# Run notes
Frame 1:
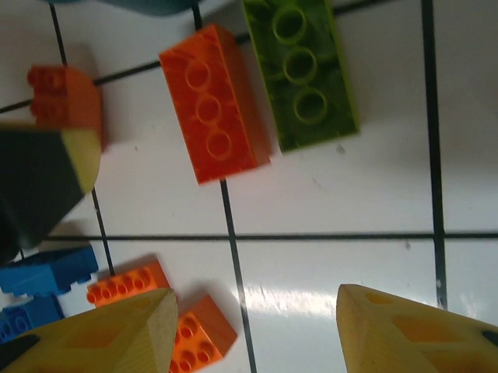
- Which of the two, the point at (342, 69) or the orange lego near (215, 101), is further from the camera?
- the orange lego near (215, 101)
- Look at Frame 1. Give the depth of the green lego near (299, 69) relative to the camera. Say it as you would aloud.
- twelve centimetres
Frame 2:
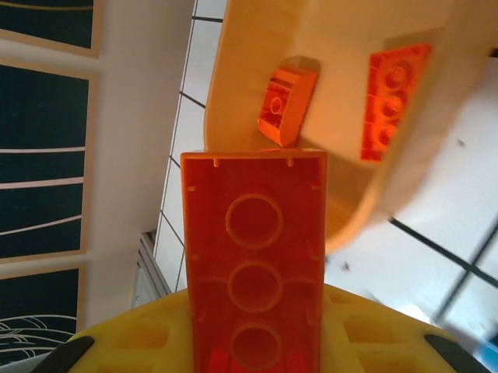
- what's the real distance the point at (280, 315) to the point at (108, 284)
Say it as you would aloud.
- sixty-four centimetres
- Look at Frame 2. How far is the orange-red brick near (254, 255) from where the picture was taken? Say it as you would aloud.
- seven centimetres
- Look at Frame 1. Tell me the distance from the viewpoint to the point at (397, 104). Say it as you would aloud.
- thirteen centimetres
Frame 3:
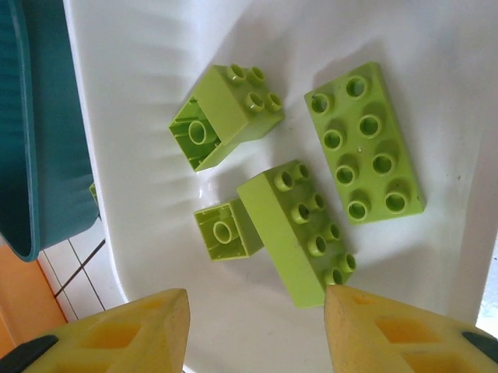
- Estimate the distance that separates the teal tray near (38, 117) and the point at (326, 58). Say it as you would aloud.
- eighteen centimetres
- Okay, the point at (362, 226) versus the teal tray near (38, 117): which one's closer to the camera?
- the point at (362, 226)
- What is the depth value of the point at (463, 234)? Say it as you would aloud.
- twelve centimetres
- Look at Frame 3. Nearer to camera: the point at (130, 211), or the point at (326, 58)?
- the point at (326, 58)
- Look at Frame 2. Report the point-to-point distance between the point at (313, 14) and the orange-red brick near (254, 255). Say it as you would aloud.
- twenty-three centimetres
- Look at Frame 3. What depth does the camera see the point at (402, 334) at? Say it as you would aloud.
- seven centimetres
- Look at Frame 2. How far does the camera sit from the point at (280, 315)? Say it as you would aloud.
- seven centimetres
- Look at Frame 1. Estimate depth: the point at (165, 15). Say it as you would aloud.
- fifteen centimetres
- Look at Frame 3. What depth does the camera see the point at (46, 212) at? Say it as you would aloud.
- twenty-four centimetres
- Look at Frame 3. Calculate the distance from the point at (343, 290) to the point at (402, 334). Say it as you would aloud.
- two centimetres
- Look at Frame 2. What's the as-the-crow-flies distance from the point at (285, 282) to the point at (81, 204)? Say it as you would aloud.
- fifty-three centimetres
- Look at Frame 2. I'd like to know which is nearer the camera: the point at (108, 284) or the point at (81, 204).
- the point at (81, 204)
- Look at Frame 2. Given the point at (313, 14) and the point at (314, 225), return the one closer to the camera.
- the point at (314, 225)
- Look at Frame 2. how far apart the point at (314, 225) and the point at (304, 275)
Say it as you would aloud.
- one centimetre
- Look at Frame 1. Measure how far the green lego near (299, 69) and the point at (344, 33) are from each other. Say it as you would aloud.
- three centimetres
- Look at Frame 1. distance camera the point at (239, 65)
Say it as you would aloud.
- fourteen centimetres
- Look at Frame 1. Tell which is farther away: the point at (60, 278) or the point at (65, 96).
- the point at (60, 278)
